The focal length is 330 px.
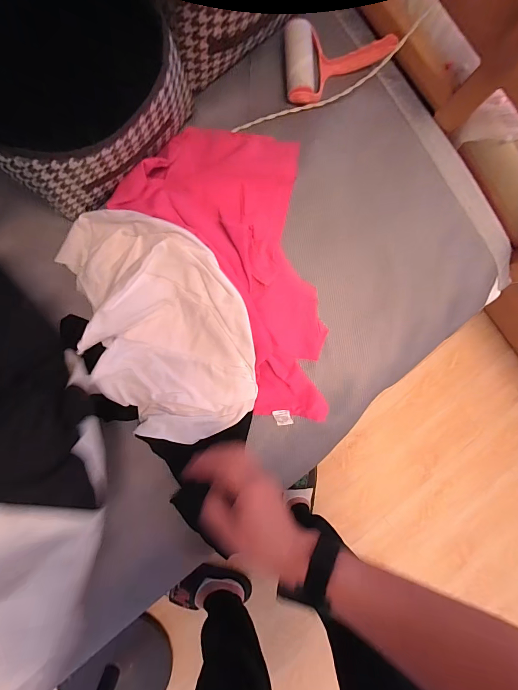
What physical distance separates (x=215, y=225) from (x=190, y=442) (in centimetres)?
36.8

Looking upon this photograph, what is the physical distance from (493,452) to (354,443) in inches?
17.79

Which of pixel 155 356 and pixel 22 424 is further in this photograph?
pixel 155 356

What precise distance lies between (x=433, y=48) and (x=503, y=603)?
1.455 m

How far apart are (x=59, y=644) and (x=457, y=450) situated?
3.466ft

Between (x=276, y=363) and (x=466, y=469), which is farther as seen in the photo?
(x=466, y=469)

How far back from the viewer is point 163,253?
50.3cm

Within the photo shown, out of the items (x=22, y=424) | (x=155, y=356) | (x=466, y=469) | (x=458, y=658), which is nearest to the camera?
(x=458, y=658)

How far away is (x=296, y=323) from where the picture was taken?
22.38 inches

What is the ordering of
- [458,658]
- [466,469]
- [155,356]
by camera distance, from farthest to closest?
[466,469] → [155,356] → [458,658]

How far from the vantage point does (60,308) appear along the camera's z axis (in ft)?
1.850

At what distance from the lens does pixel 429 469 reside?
99.1 centimetres

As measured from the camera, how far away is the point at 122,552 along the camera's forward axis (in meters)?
0.580

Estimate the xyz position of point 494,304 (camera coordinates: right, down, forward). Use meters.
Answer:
(0.679, -0.116, 0.941)

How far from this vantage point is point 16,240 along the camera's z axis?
51.9 cm

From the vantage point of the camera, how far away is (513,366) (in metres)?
0.993

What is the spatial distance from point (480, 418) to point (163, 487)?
3.115ft

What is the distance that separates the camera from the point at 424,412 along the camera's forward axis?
3.225 feet

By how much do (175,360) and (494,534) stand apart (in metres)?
1.156

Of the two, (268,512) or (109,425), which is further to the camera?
(109,425)

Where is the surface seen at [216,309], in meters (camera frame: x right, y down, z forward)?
(-0.069, -0.058, 0.534)

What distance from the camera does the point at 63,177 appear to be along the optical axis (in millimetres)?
412

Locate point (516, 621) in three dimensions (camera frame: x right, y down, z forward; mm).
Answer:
(815, 875, 1031)
